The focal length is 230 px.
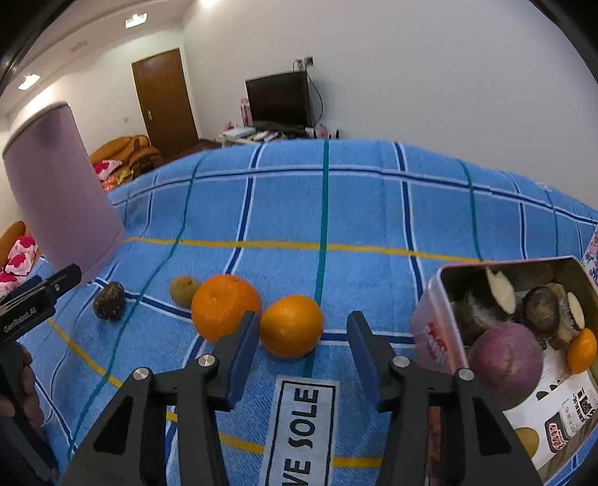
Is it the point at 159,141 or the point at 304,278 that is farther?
the point at 159,141

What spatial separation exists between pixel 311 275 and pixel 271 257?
4.0cm

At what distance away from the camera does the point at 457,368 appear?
0.252 feet

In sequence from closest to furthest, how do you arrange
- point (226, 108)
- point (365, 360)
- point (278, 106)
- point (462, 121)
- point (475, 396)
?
point (475, 396), point (365, 360), point (462, 121), point (278, 106), point (226, 108)

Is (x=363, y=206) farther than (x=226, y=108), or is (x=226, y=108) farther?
(x=226, y=108)

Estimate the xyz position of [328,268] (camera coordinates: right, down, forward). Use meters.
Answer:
(0.021, 0.009, 0.181)

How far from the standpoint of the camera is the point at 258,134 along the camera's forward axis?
1.77 meters

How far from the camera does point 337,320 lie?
0.15 m

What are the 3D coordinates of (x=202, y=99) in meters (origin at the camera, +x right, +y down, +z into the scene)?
(-1.597, -2.543, 2.794)

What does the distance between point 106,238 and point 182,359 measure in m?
0.21

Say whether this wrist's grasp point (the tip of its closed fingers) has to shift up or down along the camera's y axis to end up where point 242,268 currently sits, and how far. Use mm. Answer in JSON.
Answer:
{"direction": "up", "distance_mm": 28}

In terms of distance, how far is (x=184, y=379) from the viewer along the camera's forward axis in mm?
61

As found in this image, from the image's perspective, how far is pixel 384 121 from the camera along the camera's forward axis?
43.98 inches

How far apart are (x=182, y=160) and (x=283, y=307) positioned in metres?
0.26

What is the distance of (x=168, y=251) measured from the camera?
0.21m

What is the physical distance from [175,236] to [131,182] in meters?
0.19

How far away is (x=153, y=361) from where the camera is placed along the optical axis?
0.422 ft

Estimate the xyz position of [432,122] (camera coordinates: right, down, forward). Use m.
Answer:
(0.679, -0.704, 0.895)

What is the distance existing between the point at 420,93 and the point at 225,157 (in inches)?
46.39

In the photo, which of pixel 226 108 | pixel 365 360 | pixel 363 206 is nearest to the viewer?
pixel 365 360

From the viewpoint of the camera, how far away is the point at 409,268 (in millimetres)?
172

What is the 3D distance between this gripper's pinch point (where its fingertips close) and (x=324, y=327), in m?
0.02

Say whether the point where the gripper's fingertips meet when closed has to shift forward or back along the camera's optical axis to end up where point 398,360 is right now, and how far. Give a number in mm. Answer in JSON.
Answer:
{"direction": "back", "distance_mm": 58}

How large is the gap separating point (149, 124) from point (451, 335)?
4.51 meters

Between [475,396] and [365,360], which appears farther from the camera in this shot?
[365,360]

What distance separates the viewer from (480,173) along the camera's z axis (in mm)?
184

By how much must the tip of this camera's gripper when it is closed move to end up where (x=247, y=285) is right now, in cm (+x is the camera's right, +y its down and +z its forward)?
(-3.6, -1.9, 1.5)
